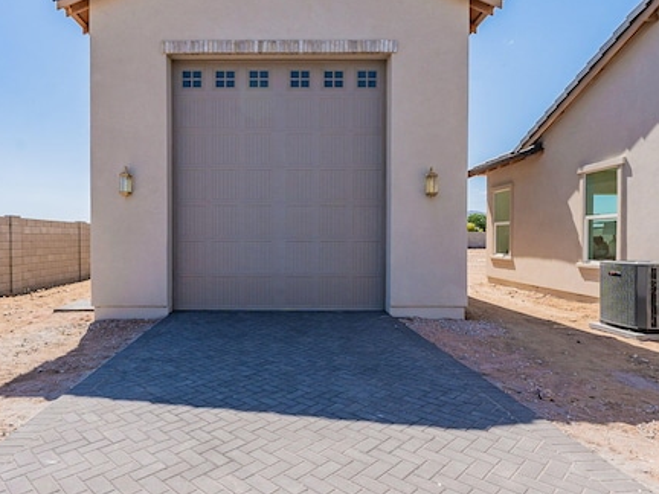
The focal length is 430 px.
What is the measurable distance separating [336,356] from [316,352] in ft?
0.89

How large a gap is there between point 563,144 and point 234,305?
9.07 metres

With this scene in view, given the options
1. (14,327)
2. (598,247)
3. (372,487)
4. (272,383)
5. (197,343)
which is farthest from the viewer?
(598,247)

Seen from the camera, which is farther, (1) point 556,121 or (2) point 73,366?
(1) point 556,121

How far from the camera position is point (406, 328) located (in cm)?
725

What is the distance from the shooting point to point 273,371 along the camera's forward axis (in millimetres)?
4970

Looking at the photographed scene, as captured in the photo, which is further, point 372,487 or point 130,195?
point 130,195

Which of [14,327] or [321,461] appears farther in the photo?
[14,327]

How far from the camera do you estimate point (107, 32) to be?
7147mm

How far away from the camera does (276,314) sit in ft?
25.7

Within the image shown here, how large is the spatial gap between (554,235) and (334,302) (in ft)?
22.0

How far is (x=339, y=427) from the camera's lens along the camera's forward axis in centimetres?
366

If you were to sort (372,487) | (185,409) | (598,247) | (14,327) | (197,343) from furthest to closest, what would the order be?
(598,247)
(14,327)
(197,343)
(185,409)
(372,487)

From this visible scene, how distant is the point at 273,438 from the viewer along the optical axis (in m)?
3.41

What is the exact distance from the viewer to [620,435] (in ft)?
13.0

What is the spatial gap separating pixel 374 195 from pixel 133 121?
15.2ft

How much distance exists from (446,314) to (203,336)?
436 centimetres

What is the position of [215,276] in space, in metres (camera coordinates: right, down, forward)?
(-2.18, 0.56, 8.00)

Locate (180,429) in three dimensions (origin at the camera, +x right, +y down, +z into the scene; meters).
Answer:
(-1.23, 1.48, 3.49)

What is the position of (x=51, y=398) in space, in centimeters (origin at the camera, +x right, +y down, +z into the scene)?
(-278, 151, 410)

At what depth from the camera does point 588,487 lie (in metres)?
3.04

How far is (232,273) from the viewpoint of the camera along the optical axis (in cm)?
801

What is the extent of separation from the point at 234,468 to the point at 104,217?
19.3 feet
